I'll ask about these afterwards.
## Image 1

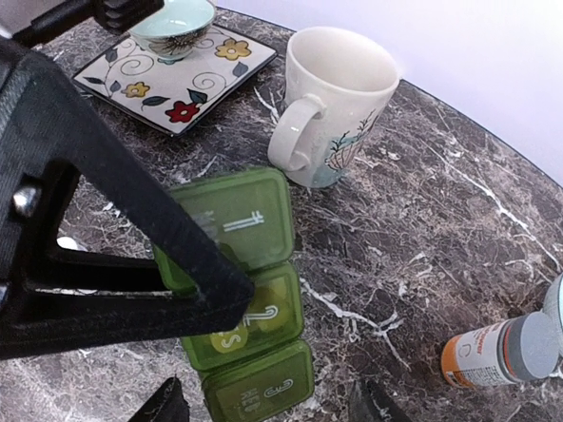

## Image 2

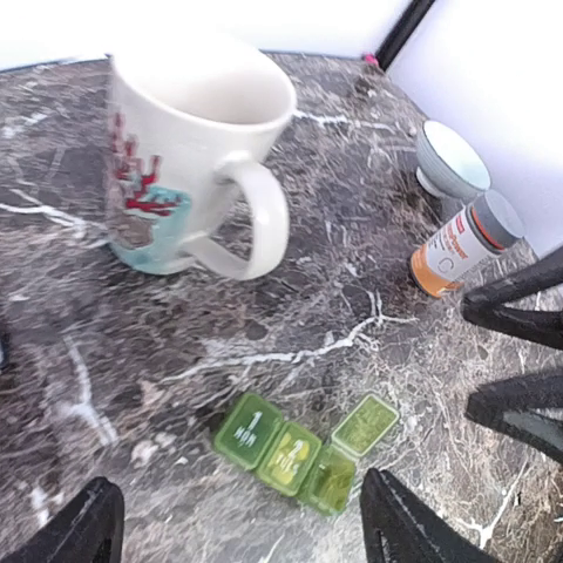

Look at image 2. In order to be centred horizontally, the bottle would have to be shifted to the left.
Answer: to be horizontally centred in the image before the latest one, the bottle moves left.
